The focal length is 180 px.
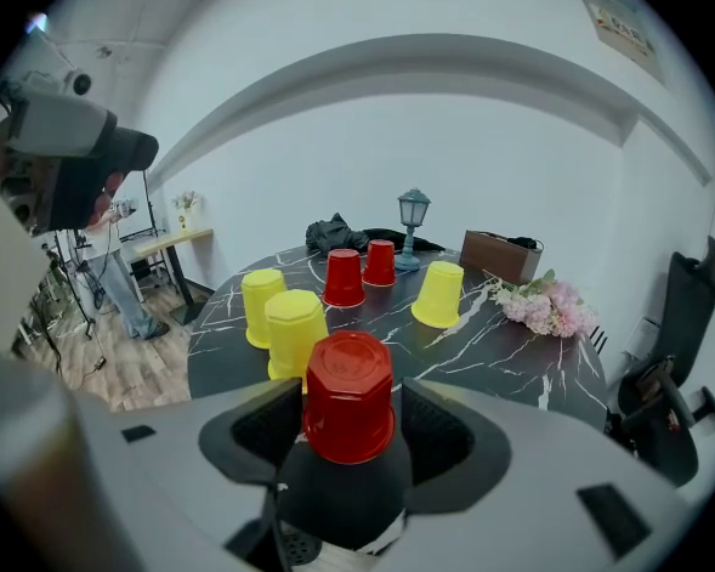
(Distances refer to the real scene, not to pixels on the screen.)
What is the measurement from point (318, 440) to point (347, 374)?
0.058 meters

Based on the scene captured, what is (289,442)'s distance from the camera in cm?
8.1

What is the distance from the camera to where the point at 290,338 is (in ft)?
0.434

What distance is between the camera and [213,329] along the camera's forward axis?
0.705 feet

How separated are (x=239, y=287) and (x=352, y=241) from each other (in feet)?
1.157

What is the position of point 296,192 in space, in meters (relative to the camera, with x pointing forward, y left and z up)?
(0.851, 0.306, 0.480)

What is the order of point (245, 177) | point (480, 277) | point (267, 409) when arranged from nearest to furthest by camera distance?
point (267, 409) → point (480, 277) → point (245, 177)

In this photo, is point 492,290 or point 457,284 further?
point 492,290

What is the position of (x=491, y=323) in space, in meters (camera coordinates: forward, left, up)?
(0.251, -0.212, -0.058)

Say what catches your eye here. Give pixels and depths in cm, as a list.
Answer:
- small red plastic cup (350, 392): 9.1 cm
- round black marble-patterned table (497, 346): 20.6 cm

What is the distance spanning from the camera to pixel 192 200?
1.101 m

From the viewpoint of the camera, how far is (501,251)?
0.411 meters

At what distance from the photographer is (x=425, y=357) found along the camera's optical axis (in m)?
0.196

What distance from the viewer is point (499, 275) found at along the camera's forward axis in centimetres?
42.6

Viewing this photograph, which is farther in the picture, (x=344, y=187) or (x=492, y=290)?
(x=344, y=187)

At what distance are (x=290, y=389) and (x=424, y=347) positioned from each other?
0.555ft

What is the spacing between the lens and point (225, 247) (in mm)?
1240

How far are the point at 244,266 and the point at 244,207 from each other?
436 millimetres
